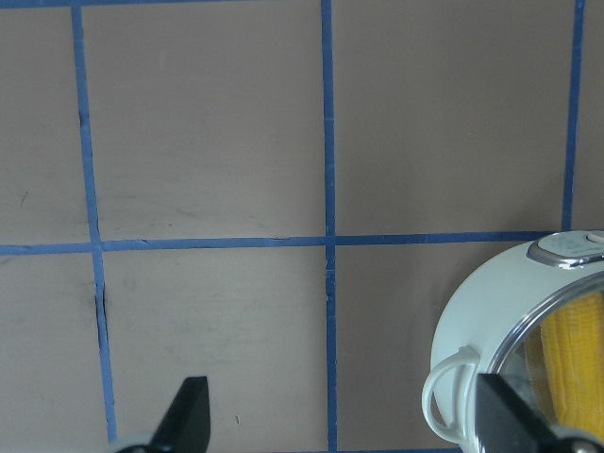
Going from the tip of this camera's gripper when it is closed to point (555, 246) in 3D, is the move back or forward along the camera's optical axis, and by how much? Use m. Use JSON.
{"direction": "forward", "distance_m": 0.205}

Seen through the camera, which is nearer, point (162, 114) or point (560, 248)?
point (560, 248)

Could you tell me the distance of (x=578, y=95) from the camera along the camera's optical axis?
16.72 inches

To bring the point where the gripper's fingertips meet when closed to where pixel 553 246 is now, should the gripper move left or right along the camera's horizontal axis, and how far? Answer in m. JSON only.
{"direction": "right", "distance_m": 0.196}

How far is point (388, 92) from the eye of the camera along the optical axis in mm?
425

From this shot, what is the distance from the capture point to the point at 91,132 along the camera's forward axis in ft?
1.412

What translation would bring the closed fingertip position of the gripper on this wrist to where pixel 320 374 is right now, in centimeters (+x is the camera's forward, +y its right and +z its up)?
(30.3, 0.3, -9.9)

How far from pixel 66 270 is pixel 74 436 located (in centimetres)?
18.6

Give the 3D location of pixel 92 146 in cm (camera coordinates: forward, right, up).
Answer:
(43.2, -21.2, 7.8)

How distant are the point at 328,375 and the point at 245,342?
0.095 meters

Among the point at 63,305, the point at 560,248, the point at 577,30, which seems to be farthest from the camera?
the point at 63,305

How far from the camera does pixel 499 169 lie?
43.5 centimetres

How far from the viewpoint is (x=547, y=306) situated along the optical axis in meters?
0.318

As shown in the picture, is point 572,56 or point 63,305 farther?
point 63,305

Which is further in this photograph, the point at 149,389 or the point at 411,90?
the point at 149,389

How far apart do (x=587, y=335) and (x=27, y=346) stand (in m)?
0.538

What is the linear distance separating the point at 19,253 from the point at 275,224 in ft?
0.870

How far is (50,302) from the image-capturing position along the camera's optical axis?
454 millimetres

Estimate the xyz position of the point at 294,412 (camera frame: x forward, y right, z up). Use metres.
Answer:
(0.470, -0.012, -0.201)

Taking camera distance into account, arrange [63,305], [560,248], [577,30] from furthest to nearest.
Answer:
[63,305]
[577,30]
[560,248]

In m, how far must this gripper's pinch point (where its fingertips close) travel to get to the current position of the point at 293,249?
0.288

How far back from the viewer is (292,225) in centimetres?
44.3

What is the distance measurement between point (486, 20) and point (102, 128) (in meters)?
0.386

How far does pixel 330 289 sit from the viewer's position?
17.77 inches

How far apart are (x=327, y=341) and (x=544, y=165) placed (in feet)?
0.926

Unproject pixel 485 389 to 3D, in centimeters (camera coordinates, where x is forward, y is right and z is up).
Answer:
(13.7, 5.6, -5.1)

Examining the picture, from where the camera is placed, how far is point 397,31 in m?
0.417
